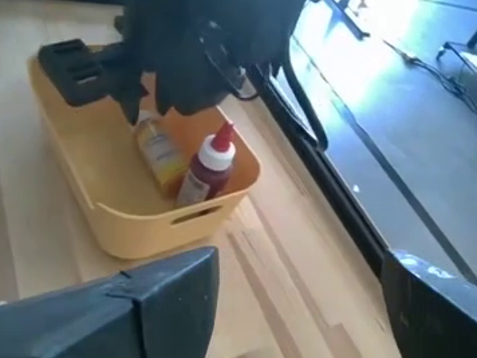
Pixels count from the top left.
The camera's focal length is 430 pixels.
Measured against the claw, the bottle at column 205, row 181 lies left.
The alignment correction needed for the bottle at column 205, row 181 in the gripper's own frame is 0.060 metres to the left and 0.062 metres down.
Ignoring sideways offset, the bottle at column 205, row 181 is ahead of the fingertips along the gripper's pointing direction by 0.239 metres.
